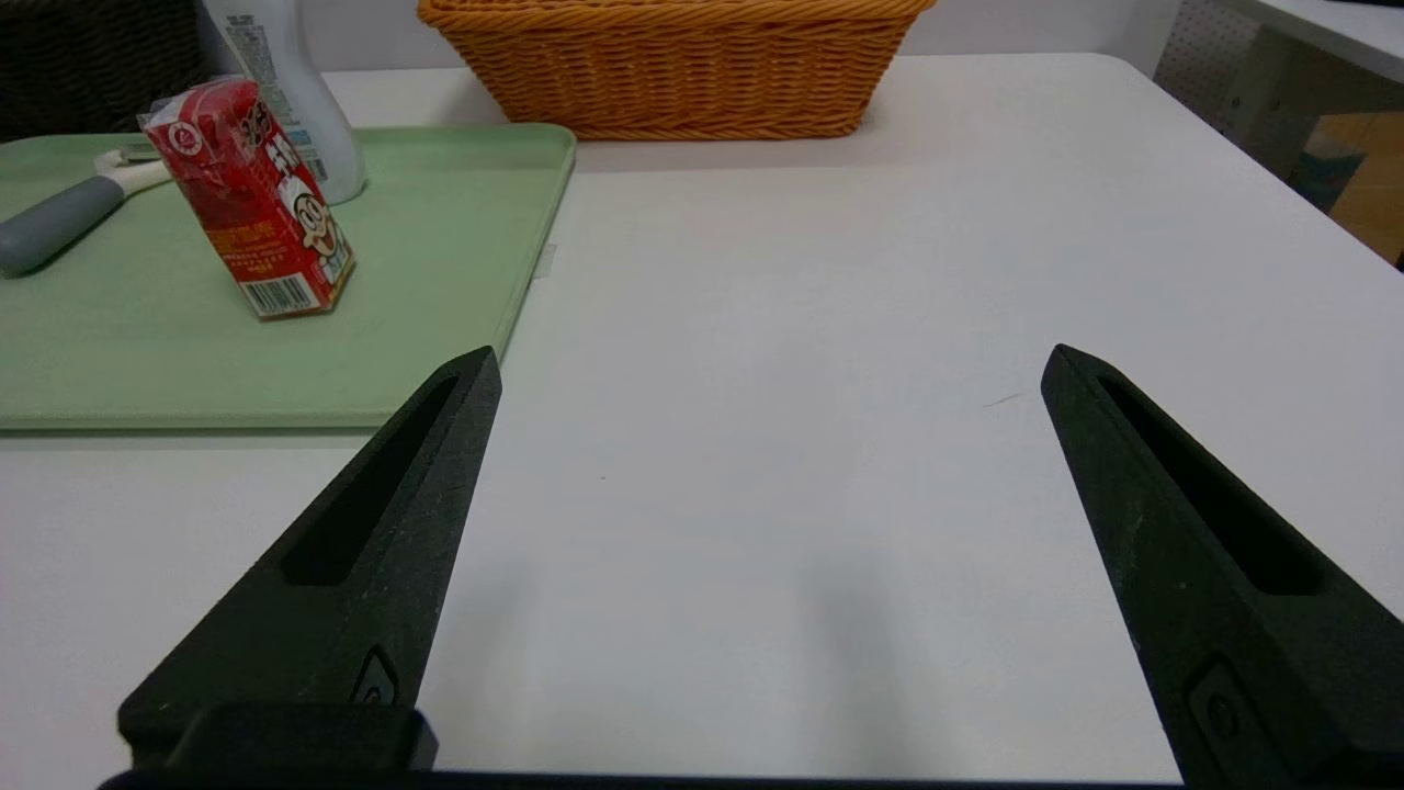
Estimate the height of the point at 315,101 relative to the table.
2.2 inches
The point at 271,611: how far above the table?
5.0 inches
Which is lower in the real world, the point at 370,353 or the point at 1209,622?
The point at 370,353
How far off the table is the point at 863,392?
0.0 inches
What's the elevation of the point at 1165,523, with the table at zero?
4.6 inches
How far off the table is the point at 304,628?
5.0 inches
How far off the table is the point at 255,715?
5.2 inches
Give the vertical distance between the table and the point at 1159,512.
4.6 inches
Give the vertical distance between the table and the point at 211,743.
5.2 inches
